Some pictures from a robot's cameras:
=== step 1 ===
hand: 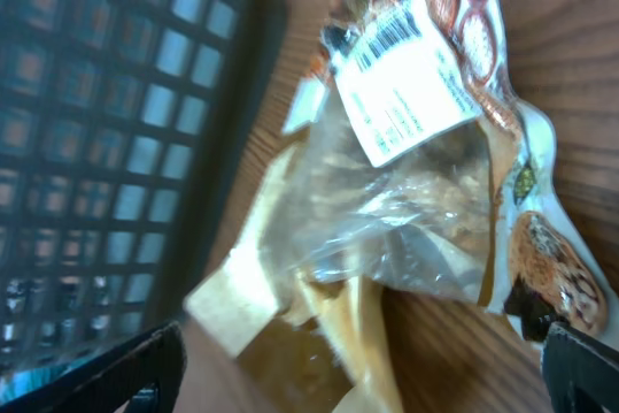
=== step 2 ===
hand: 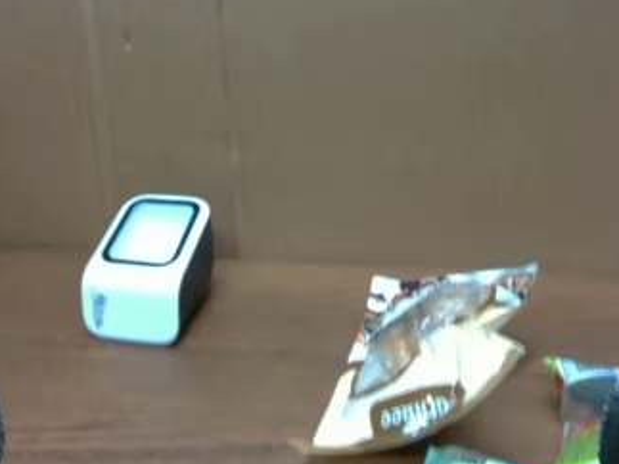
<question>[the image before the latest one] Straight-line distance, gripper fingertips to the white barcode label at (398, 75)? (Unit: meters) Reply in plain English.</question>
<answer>Distance from the fingertips to the white barcode label at (398, 75): 0.080 m.</answer>
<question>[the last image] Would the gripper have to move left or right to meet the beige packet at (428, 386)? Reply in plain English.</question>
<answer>Measured against the claw, the beige packet at (428, 386) lies right.</answer>
